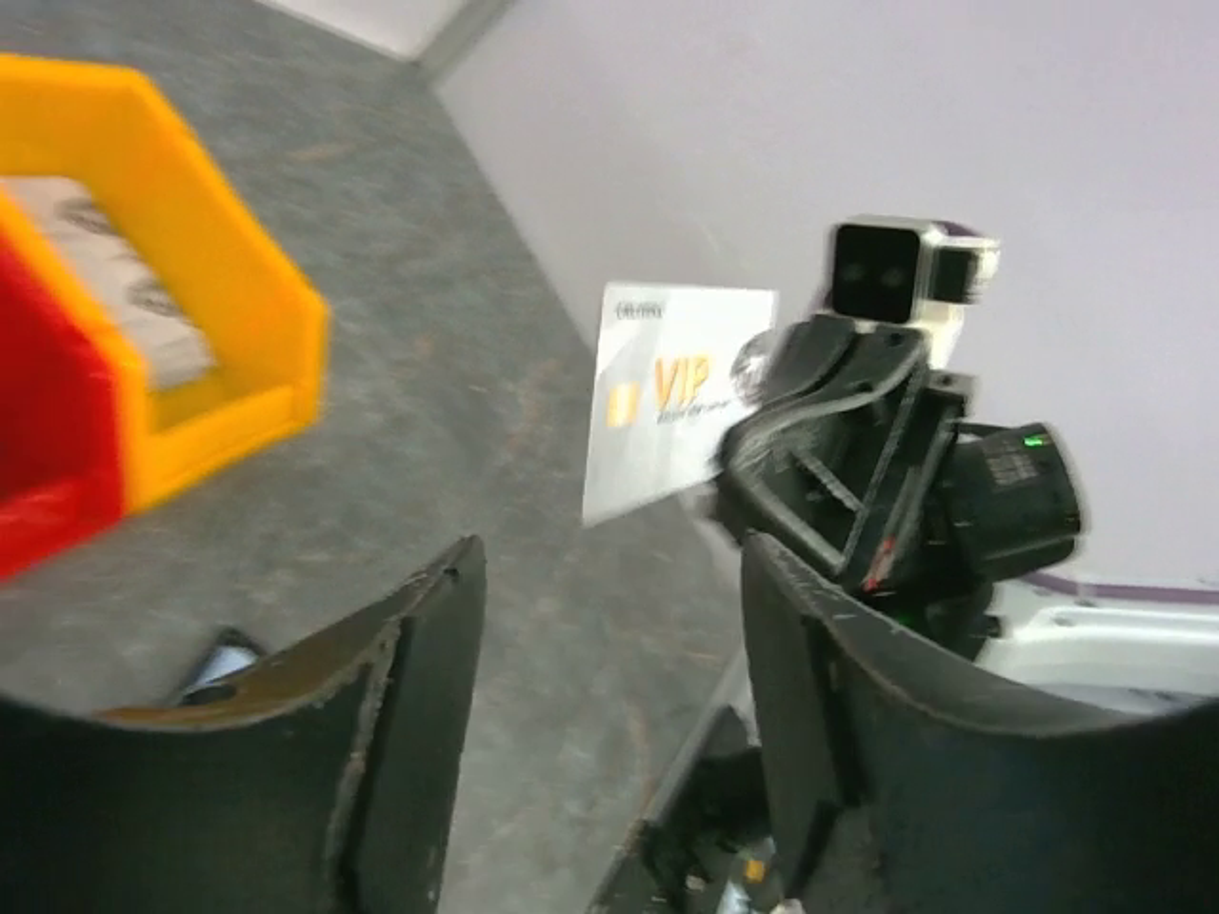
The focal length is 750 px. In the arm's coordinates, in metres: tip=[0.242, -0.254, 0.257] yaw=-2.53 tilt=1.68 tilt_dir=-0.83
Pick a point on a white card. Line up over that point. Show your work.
White card: pixel (682, 351)
Where the gripper would land: (75, 881)
Gap right in the picture: about 0.007 m
Gap up in the picture: about 0.065 m
Picture right, in the arm's axes = (cos(yaw), sin(yaw)) = (cos(-2.53), sin(-2.53)) = (-0.819, -0.574)
Picture up, in the arm's axes = (-sin(yaw), cos(yaw)) = (0.574, -0.819)
Move = gap right * picture right + gap up * picture up = 0.007 * (-0.819, -0.574) + 0.065 * (0.574, -0.819) = (0.032, -0.057) m
Target = tip + move = (0.242, -0.254) + (0.032, -0.057) = (0.274, -0.311) m
Distance to move = sqrt(0.032^2 + (-0.057)^2) = 0.065 m
Already lined up (within 0.02 m)? 0.065 >= 0.02, so no
